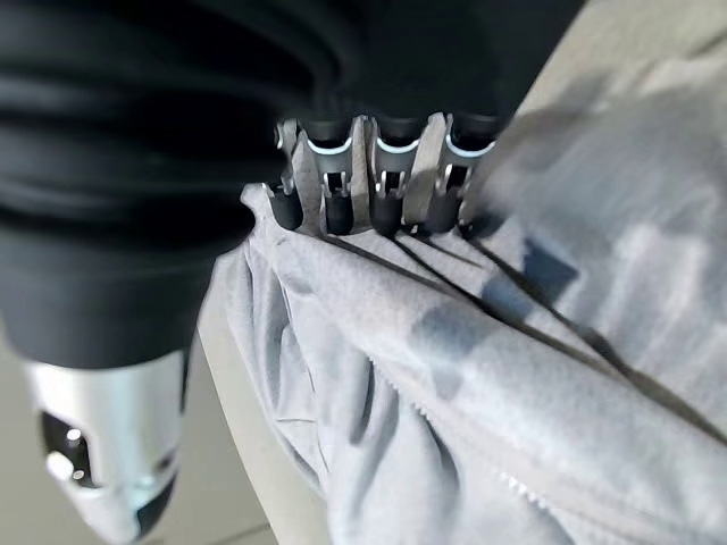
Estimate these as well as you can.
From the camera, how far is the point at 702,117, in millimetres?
110

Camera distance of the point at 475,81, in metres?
0.071

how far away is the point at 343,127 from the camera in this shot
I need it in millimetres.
113

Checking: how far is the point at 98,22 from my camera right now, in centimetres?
3.8

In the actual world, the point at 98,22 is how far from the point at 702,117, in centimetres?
15.8

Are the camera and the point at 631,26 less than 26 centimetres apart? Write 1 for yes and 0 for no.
1

